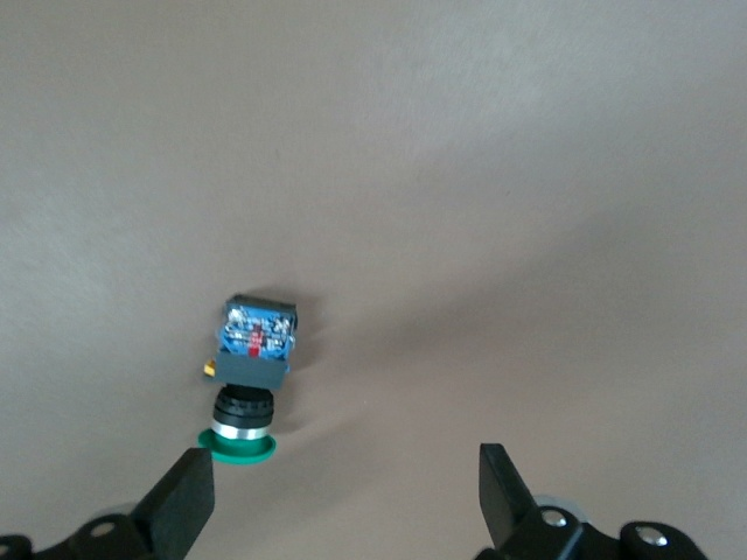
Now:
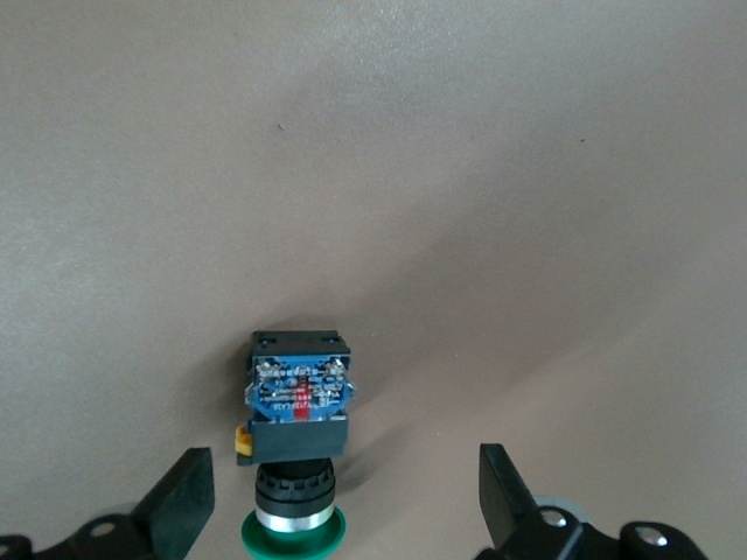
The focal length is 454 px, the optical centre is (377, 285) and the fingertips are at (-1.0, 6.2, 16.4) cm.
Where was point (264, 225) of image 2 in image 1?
[254, 218]
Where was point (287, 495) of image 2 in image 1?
[234, 410]
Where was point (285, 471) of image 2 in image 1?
[236, 394]
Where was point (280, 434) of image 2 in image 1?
[236, 364]
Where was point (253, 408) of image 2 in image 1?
[220, 341]
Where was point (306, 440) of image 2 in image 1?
[254, 373]
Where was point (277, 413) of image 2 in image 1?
[236, 348]
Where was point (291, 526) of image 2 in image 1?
[233, 434]
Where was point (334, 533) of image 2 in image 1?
[266, 448]
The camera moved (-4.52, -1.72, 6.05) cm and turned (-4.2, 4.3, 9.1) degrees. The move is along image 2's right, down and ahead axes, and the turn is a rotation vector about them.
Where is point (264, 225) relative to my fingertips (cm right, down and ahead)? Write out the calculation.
In image 1: (254, 218)
Lens distortion: small
With the camera's turn undone = (254, 218) rotated by (4.2, -4.3, -9.1) degrees = (203, 206)
Parallax in x = 203 - 264 = -61 px
Pixels from centre = 203 - 377 = -174 px
Depth = (focal length × move right - pixels from centre × move ahead) / parallax = (454 × (-4.52) - (-174) × 6.05) / (-61) = (-2052.08 - (-1052.7)) / (-61) = -999.38 / (-61) = 16.4 cm
Right of the camera = (x - centre x) × depth / focal length = (264 - 377) × 16.4 / 454 = -4.1 cm
Down from the camera = (y - centre y) × depth / focal length = (225 - 285) × 16.4 / 454 = -2.2 cm
Offset = (right, down, depth) - fingertips = (-4.1, -2.2, 16.4) - (-1.0, 6.2, 16.4) = (-3.1, -8.4, 0.0) cm
Between the fingers? no
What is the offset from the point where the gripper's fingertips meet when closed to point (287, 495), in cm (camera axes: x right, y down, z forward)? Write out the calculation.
In image 1: (234, 410)
Lens distortion: small
With the camera's turn undone = (234, 410) rotated by (4.2, -4.3, -9.1) degrees = (218, 401)
Parallax in y = 401 - 495 = -94 px
Pixels from centre = 401 - 285 = 116 px
Depth = (focal length × move down - pixels from centre × move ahead) / parallax = (454 × (-1.72) - 116 × 6.05) / (-94) = (-780.88 - 701.8) / (-94) = -1482.68 / (-94) = 15.8 cm
Right of the camera = (x - centre x) × depth / focal length = (287 - 377) × 15.8 / 454 = -3.1 cm
Down from the camera = (y - centre y) × depth / focal length = (495 - 285) × 15.8 / 454 = 7.3 cm
Offset = (right, down, depth) - fingertips = (-3.1, 7.3, 15.8) - (-1.0, 6.2, 16.4) = (-2.1, 1.1, -0.6) cm
Between the fingers? maybe
